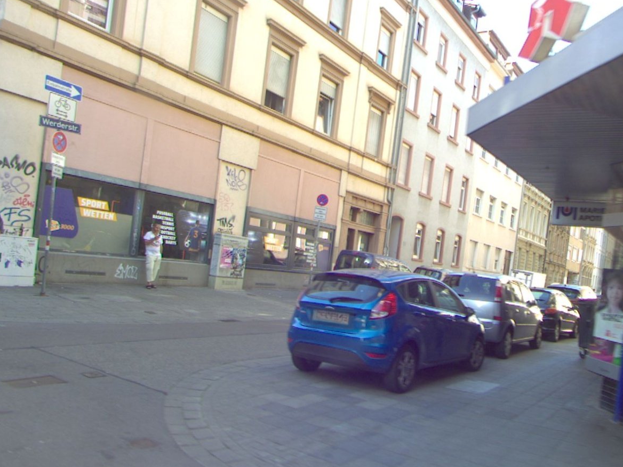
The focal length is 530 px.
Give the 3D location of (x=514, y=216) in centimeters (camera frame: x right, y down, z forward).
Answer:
(1639, -139, 4091)

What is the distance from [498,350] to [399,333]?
174 inches

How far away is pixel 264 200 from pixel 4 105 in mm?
7964

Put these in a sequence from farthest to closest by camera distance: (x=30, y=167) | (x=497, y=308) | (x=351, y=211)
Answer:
(x=351, y=211)
(x=30, y=167)
(x=497, y=308)

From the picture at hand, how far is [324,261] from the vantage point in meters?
21.3

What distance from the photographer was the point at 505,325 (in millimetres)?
9581

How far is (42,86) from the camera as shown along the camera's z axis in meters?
10.6

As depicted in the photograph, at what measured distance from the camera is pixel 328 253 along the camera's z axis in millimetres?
21432

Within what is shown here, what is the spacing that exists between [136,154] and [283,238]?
6677 mm

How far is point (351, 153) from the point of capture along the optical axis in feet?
72.4

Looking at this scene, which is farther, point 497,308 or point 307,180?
point 307,180

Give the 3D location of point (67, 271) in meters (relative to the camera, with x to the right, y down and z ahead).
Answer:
(-5.74, 0.91, 13.32)

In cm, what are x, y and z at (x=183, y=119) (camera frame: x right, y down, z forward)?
(-352, -307, 1562)

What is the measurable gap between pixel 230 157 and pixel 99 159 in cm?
420

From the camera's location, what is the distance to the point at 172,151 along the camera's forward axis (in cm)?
1538

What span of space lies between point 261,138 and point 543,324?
10612 millimetres

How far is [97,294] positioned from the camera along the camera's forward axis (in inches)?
493

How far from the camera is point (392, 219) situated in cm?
2659

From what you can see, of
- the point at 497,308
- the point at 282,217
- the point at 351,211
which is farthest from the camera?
the point at 351,211

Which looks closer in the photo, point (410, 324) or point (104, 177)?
point (410, 324)

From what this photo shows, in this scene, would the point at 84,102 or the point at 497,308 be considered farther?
the point at 84,102

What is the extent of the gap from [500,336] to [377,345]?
14.8ft

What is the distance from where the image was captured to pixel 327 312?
644 cm
